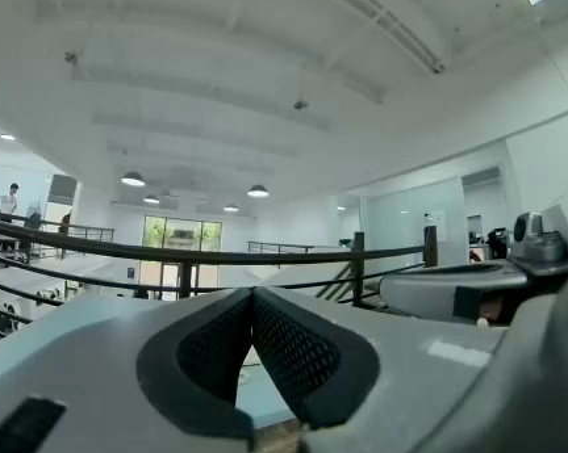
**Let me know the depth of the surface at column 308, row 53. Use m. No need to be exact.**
2.23m

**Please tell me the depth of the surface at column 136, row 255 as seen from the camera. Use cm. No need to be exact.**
96cm

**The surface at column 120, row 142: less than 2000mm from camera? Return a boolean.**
false

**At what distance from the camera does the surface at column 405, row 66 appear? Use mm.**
2350mm

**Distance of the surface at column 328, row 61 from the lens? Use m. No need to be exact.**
2.30m

